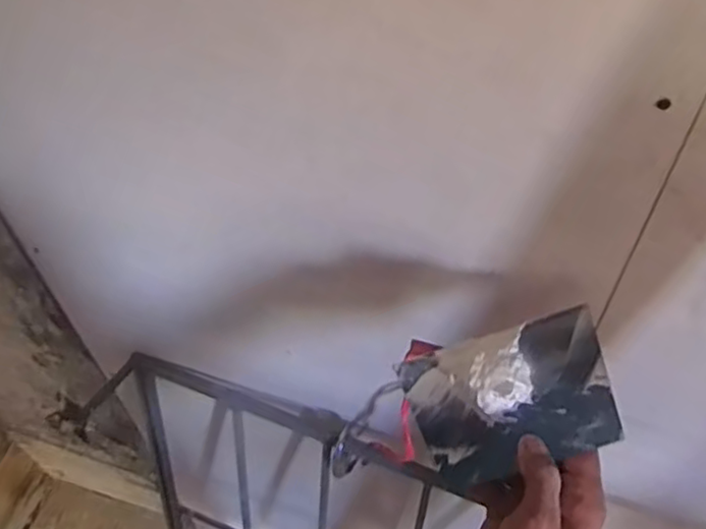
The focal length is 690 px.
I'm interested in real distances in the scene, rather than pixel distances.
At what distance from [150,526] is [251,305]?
3.431 feet

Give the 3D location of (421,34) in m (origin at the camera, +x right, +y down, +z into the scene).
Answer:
(0.040, -0.136, 0.403)

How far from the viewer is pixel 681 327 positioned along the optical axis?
20.63 inches

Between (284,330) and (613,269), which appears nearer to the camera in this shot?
(613,269)

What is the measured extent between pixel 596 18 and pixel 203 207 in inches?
15.20

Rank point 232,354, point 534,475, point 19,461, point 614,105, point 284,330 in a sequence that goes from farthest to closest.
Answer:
point 19,461
point 232,354
point 284,330
point 534,475
point 614,105

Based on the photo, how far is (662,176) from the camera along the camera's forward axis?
42.2 centimetres

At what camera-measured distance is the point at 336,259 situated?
60.3cm

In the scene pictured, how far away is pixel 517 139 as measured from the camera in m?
0.433

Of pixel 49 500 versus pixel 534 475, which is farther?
pixel 49 500

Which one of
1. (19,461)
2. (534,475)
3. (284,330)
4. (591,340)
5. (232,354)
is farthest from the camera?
(19,461)

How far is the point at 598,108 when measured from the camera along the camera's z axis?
1.305ft

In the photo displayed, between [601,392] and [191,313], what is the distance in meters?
0.479

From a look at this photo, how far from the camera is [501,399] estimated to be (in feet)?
1.531

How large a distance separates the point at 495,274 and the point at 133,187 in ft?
1.126

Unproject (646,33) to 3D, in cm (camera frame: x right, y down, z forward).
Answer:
(15.4, -12.2, 35.8)

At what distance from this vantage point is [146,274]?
75.7 cm

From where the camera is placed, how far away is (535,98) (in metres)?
0.407

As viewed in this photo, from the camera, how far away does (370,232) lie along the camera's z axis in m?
0.553

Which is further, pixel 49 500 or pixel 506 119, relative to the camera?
pixel 49 500

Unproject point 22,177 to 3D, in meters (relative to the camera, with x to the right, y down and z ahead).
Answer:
(-0.320, -0.085, 0.672)

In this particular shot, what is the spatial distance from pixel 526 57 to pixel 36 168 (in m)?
0.478

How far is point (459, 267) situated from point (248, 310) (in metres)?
0.282
